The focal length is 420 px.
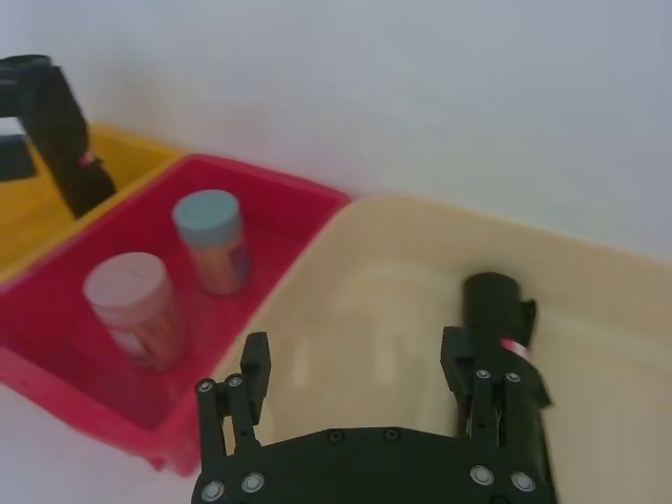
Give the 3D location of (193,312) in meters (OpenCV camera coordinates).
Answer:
(-0.122, 0.052, 0.353)

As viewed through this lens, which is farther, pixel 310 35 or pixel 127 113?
pixel 127 113

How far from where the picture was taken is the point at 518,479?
0.097 m

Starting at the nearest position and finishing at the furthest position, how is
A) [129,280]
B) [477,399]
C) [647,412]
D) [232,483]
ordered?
[232,483] → [477,399] → [129,280] → [647,412]

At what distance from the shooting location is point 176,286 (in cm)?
37.4

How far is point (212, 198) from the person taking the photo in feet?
1.089

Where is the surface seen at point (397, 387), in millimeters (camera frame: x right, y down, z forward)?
(45, 101, 305)

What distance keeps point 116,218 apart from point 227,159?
0.117 meters

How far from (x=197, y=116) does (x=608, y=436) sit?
42.7cm

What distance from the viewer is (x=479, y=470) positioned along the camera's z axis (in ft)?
0.322

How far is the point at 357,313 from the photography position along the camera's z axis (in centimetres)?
35.4

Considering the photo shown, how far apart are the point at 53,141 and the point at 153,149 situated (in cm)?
8.7

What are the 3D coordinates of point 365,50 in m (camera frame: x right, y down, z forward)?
(0.021, -0.142, 0.293)

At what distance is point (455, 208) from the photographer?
0.333 meters

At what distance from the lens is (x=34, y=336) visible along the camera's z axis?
0.304m

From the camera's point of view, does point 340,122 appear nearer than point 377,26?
No

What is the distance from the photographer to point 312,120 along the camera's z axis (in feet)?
1.138

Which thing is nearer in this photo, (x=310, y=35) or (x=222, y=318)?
(x=310, y=35)

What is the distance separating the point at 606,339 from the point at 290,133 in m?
0.314

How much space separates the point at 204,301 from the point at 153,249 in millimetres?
78

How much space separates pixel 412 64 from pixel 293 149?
13.3cm

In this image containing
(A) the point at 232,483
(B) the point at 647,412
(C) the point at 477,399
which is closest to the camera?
(A) the point at 232,483

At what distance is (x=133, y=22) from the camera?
362 millimetres
